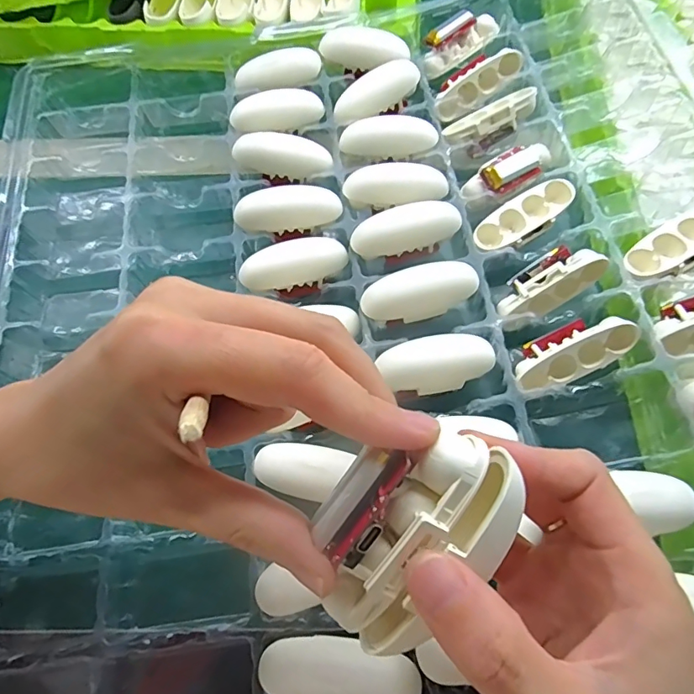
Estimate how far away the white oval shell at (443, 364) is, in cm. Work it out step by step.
Edges: (381, 374), (495, 353)
Physical size ≈ 6.2 cm
Size in the image = √((495 − 381)² + (374 − 353)²) = 116 px
Focal length ≈ 480 px
Distance from the camera = focal length × physical size / size in the image = 480 × 6.2 / 116 = 25.7 cm
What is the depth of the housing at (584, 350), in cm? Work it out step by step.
Edges: (515, 378), (636, 324)
Physical size ≈ 7.1 cm
Size in the image = √((636 − 515)² + (378 − 324)²) = 133 px
Distance from the camera = focal length × physical size / size in the image = 480 × 7.1 / 133 = 25.6 cm
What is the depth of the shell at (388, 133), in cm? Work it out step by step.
Edges: (340, 136), (439, 136)
Physical size ≈ 6.7 cm
Size in the image = 439 − 340 = 99 px
Distance from the camera = focal length × physical size / size in the image = 480 × 6.7 / 99 = 32.5 cm
